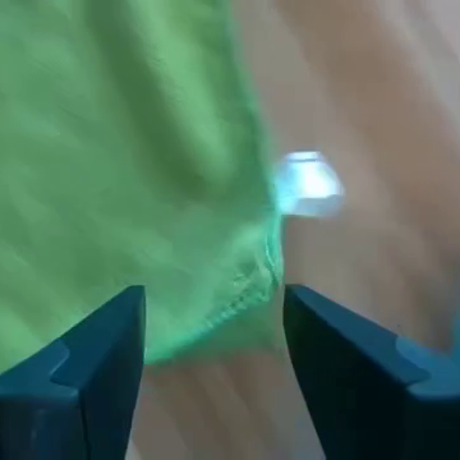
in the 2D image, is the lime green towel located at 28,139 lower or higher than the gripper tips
Higher.
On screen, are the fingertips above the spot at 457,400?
Yes.
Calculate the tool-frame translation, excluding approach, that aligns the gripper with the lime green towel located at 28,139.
Left: 7 cm and up: 3 cm.
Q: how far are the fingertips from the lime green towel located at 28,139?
~11 cm.
